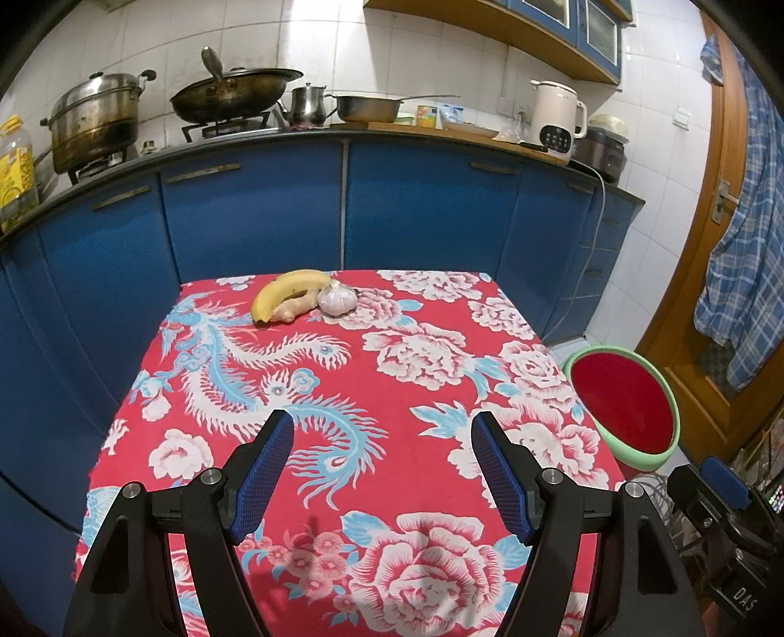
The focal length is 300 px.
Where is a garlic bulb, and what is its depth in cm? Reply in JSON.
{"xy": [336, 299], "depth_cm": 40.2}
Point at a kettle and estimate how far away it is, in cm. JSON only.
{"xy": [553, 122], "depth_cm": 69.1}
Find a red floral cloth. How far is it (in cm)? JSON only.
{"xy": [382, 531], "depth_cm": 20.2}
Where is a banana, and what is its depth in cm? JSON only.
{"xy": [292, 284], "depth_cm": 43.3}
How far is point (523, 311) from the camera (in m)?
1.022
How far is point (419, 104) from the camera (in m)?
0.878
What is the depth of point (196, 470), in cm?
21.9
